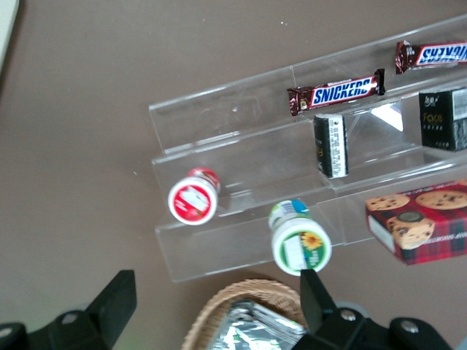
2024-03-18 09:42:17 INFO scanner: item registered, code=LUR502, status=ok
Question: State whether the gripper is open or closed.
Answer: The gripper is open.

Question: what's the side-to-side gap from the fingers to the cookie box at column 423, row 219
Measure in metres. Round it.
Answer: 0.19 metres right.

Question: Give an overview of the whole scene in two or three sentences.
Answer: A transparent stepped display rack sits on a plain grayish-brown surface and holds candy bars, small boxes and white containers. Below it is a woven basket with a shiny silver packet inside. Two black gripper fingers reach in from the bottom edge.

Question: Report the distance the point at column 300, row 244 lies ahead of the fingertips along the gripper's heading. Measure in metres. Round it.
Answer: Approximately 0.11 metres.

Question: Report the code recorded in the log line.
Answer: The code is LUR502.

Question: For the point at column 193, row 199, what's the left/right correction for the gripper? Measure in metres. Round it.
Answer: 0.04 metres left.

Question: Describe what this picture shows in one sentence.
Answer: A clear tiered rack holds Snickers bars, small dark boxes, two round white containers and a box with cookies pictured on it, with black gripper fingers at the bottom of the view.

